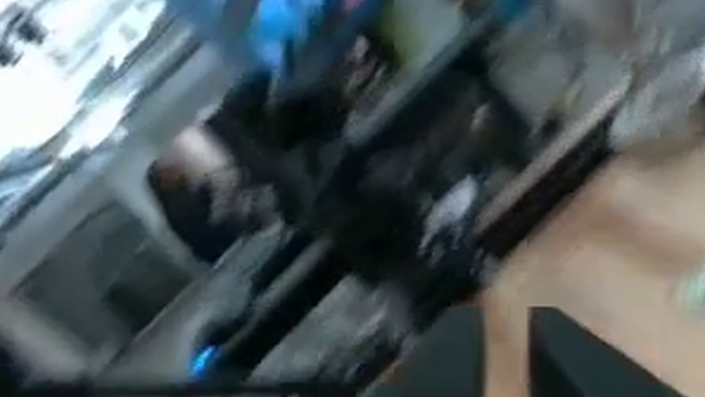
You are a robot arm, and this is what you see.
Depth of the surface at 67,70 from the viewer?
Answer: 196.7 in
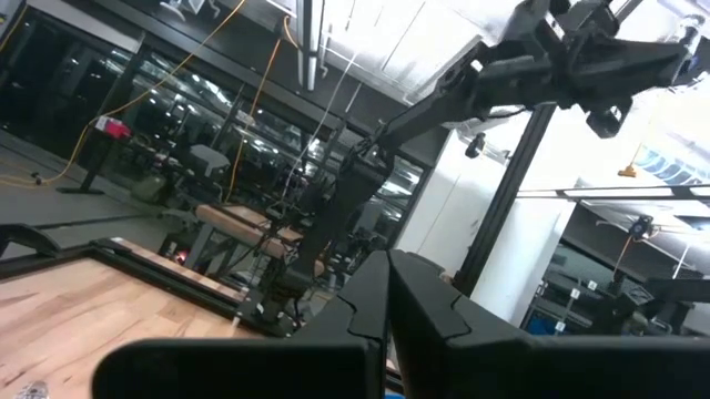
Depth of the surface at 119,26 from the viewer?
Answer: 177.7 in
